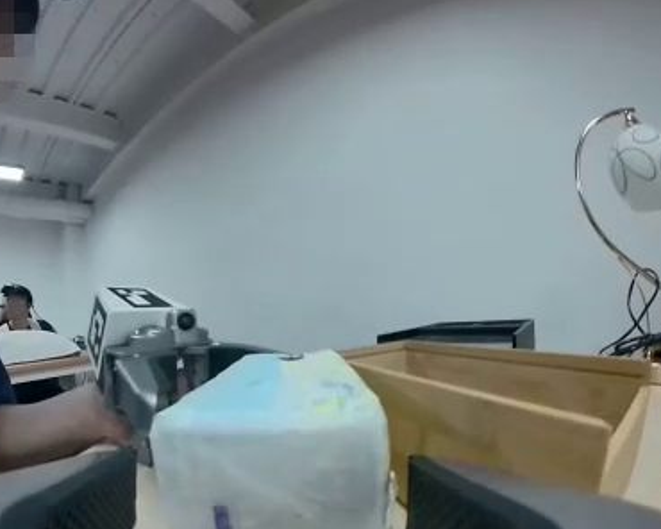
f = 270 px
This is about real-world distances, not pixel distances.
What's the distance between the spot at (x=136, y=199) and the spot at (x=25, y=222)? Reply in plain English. About 2.5 metres, straight-line.
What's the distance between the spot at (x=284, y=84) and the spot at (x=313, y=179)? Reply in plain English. About 0.6 metres, straight-line.
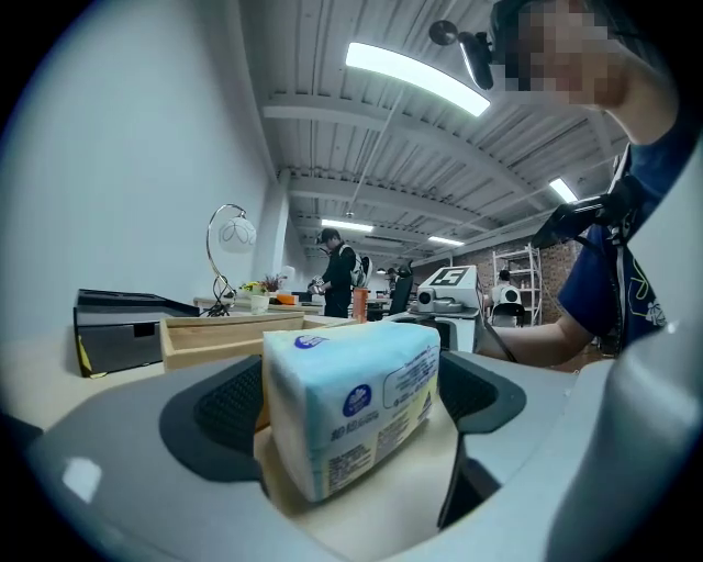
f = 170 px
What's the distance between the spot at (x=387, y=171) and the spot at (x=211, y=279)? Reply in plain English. About 2.7 metres, straight-line.
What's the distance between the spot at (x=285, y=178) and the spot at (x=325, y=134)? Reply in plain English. About 0.9 metres, straight-line.
